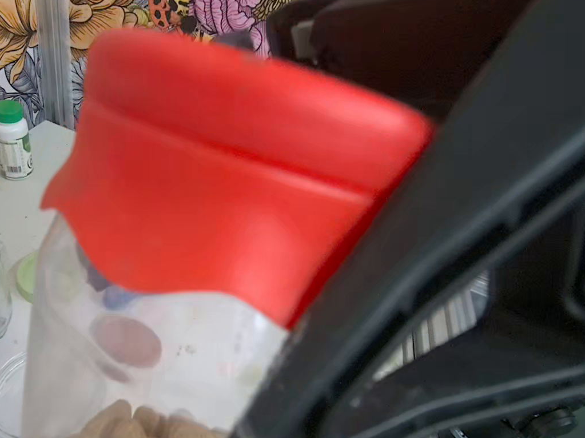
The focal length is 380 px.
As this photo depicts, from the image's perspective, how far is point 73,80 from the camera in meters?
0.690

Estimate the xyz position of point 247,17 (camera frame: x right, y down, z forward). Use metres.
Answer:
(-0.075, -0.279, 0.601)

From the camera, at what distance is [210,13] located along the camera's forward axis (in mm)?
605

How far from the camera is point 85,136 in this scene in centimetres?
5.7

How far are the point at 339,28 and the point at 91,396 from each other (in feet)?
0.302

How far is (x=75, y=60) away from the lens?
0.668 m

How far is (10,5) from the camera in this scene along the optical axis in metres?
0.540

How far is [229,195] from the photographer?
0.051 meters

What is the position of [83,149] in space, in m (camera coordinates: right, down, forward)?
(-0.033, -0.011, 0.057)

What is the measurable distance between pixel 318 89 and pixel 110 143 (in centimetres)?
3.0

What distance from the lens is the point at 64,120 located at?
2.378 feet

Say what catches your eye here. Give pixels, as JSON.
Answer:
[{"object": "light green lid", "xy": [27, 278]}]

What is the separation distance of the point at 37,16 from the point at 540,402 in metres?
0.799

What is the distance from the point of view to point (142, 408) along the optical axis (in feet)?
0.189

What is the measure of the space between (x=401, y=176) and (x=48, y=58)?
0.798m
